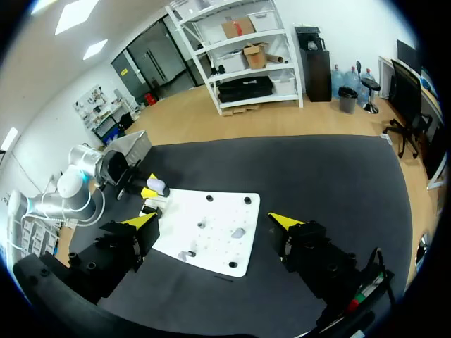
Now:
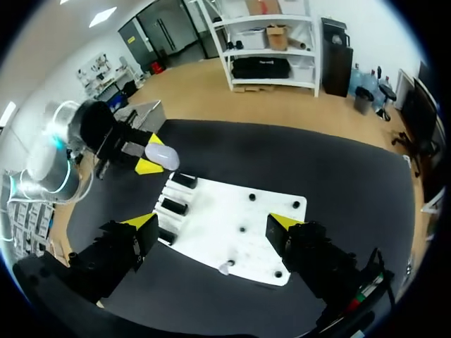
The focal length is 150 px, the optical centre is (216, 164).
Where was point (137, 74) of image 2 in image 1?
[131, 106]
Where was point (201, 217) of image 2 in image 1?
[171, 219]
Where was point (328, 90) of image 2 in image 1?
[313, 98]
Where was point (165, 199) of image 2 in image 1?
[146, 207]
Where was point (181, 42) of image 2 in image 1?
[171, 72]
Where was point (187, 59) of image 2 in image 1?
[178, 88]
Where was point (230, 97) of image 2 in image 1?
[219, 121]
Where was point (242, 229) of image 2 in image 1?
[200, 225]
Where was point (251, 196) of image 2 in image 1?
[208, 197]
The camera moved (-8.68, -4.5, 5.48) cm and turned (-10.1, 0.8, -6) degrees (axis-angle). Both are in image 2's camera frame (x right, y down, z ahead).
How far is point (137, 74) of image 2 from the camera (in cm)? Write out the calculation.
Match in image 1: (131, 106)
Lens distortion: too large to triangulate
Depth by eye ≈ 347.0 cm
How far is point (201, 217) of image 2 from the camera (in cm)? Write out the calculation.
Match in image 1: (171, 219)
Lens distortion: too large to triangulate
Depth by eye ≈ 26.7 cm
